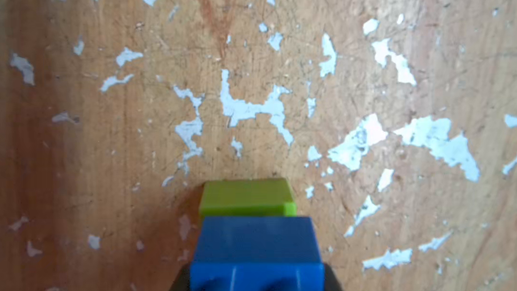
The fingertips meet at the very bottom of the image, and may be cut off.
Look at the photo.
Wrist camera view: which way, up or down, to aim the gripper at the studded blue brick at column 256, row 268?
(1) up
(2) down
1
